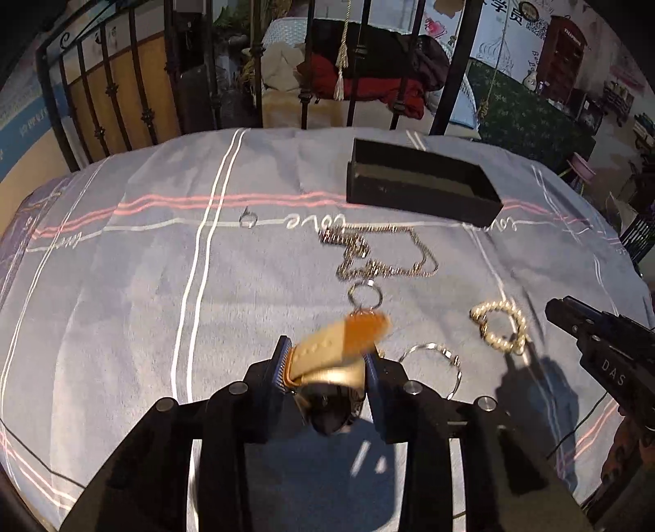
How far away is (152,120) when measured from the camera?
0.476 m

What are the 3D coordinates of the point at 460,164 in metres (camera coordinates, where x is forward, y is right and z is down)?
(0.303, 0.196, -0.164)

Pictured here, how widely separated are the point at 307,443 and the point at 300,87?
128.5 cm

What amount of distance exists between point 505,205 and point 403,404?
0.370 meters

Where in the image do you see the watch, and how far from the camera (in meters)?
(332,393), 0.089 meters

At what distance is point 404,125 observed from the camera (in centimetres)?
90.5

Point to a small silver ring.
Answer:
(248,220)

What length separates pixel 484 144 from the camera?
0.414 meters

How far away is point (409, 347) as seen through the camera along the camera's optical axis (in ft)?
0.614

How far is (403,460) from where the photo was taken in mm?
131

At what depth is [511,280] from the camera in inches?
9.16

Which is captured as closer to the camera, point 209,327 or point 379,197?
point 209,327

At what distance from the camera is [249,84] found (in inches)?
31.42

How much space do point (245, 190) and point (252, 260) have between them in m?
0.104

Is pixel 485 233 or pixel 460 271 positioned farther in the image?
pixel 485 233

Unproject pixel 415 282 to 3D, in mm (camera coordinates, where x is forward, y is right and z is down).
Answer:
(227, 84, 6)

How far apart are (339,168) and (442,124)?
1.358 feet

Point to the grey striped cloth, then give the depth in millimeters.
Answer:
[123,307], 172 millimeters

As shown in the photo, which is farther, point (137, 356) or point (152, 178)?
point (152, 178)

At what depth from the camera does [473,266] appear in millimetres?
243
